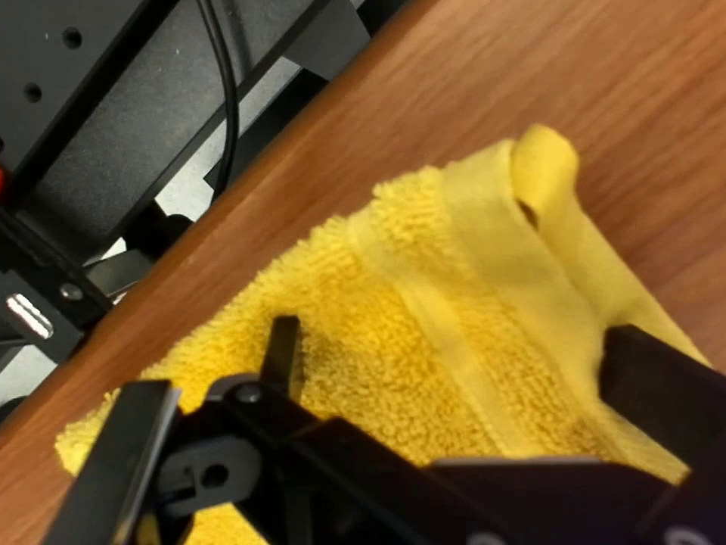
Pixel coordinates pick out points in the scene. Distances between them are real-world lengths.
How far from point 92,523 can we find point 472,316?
0.328 ft

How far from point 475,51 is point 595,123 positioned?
0.121ft

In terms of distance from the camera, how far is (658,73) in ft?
0.469

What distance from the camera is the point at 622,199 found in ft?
0.496

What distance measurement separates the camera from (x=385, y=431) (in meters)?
0.160

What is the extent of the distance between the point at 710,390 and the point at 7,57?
0.228 meters

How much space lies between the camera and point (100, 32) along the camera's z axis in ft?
0.597

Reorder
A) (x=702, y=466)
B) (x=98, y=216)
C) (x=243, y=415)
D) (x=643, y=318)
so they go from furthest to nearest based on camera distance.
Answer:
1. (x=98, y=216)
2. (x=643, y=318)
3. (x=243, y=415)
4. (x=702, y=466)

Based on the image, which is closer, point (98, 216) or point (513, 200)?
point (513, 200)

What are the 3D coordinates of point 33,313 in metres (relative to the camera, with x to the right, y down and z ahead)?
(-0.110, 0.014, 0.185)

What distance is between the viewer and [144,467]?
0.092 m

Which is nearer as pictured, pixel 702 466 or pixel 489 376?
pixel 702 466

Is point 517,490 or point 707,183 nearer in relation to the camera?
point 517,490

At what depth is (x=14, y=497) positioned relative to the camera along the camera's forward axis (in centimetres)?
19.7

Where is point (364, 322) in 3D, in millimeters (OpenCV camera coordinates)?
(1, 14, 154)

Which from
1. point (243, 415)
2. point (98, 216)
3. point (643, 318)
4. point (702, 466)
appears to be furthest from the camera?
point (98, 216)

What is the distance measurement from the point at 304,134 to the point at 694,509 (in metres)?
0.120

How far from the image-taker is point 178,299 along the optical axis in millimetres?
169

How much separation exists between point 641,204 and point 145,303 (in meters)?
0.147

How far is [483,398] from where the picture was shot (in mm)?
154

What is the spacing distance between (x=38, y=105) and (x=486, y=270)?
16.3 centimetres

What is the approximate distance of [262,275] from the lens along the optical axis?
0.156 meters

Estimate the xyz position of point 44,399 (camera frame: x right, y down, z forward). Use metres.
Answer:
(-0.107, 0.043, 0.186)
